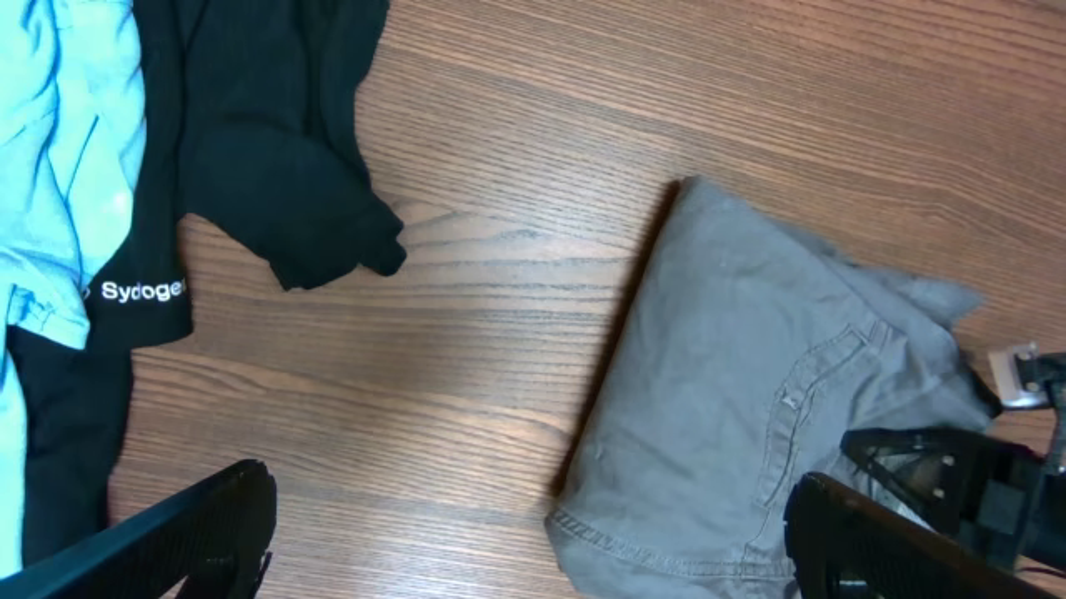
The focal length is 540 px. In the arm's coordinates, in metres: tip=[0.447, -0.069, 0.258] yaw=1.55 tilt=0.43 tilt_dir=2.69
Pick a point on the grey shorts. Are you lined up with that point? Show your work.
Grey shorts: pixel (787, 346)
Where the gripper would land: (457, 325)
Gap right in the picture ≈ 0.222 m
Gap up in the picture ≈ -0.014 m
Picture right, in the arm's axes = (cos(yaw), sin(yaw)) = (cos(1.55), sin(1.55)) = (0.021, 1.000)
Picture up, in the arm's axes = (-sin(yaw), cos(yaw)) = (-1.000, 0.021)
Move = gap right × picture right + gap up × picture up = 0.222 × (0.021, 1.000) + (-0.014) × (-1.000, 0.021) = (0.019, 0.222) m
Goal = tip + move = (0.447, -0.069) + (0.019, 0.222) = (0.466, 0.153) m
Length of the move = √(0.019² + 0.222²) = 0.223 m
Lined up (within 0.02 m)? 0.223 ≥ 0.02, so no
